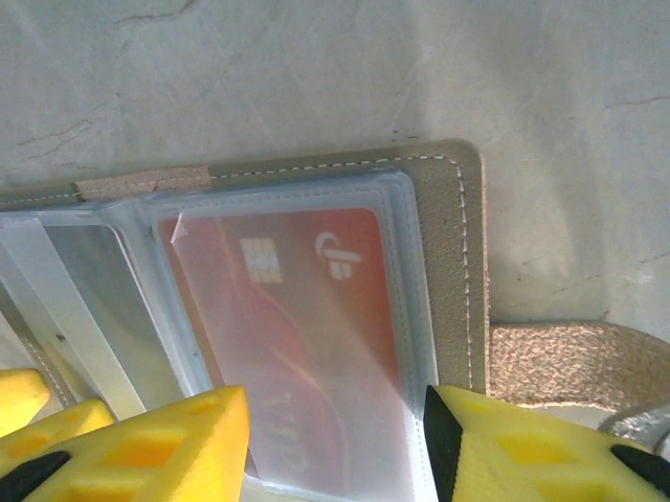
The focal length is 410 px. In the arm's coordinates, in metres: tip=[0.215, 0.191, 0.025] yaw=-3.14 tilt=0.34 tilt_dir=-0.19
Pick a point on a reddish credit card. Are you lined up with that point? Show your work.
Reddish credit card: pixel (304, 314)
Going straight down, the gripper lands at: (348, 382)
Gap right in the picture ≈ -0.011 m
Gap up in the picture ≈ 0.018 m
Picture right, in the arm's axes = (cos(yaw), sin(yaw)) = (cos(-3.14), sin(-3.14)) = (-1.000, -0.002)
Picture up, in the arm's axes = (-sin(yaw), cos(yaw)) = (0.002, -1.000)
Move = gap right × picture right + gap up × picture up = -0.011 × (-1.000, -0.002) + 0.018 × (0.002, -1.000) = (0.011, -0.018) m
New position = tip + move = (0.215, 0.191) + (0.011, -0.018) = (0.226, 0.173) m
Length of the move = √(0.011² + (-0.018)²) = 0.021 m
Lined up (within 0.02 m)? 0.021 ≥ 0.02, so no
